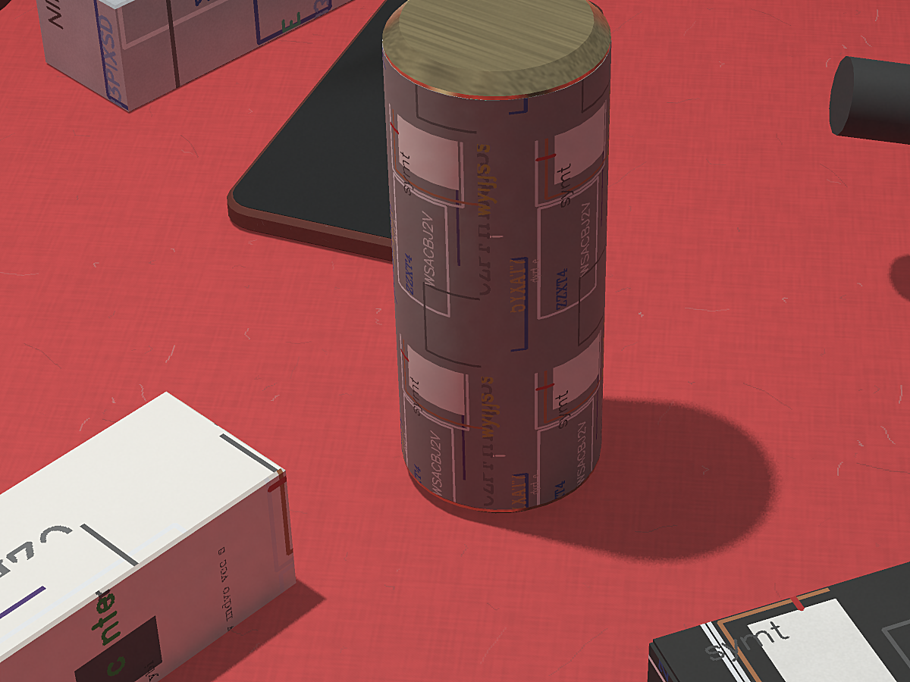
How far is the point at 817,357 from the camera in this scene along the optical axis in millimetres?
634

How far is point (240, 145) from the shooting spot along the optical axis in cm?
72.4

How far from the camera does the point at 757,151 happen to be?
0.715m

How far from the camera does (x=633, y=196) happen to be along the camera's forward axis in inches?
27.44

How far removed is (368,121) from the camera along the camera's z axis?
0.718 metres

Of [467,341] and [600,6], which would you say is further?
[600,6]

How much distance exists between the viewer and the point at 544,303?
54.1 centimetres

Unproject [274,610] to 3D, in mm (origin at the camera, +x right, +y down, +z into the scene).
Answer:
(-45, 67, 561)

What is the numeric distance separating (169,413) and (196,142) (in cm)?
18.6

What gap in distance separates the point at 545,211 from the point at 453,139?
0.029 m

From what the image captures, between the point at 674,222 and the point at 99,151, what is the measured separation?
0.610ft

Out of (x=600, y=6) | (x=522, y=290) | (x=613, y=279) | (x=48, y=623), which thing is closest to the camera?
(x=48, y=623)

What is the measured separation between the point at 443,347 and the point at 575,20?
0.088m

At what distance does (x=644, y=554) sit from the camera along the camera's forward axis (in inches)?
22.57

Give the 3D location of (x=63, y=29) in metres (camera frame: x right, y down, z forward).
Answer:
(-0.129, -0.103, 0.746)

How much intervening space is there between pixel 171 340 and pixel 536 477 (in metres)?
0.129

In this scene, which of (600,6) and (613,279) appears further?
(600,6)

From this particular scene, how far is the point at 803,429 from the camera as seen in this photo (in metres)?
0.610

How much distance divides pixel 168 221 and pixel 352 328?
0.080m

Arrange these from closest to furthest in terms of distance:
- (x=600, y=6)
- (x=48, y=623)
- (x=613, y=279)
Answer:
(x=48, y=623) < (x=613, y=279) < (x=600, y=6)

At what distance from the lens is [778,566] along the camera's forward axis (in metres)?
0.569

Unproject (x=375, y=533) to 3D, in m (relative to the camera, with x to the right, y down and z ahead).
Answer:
(-0.020, 0.050, 0.581)
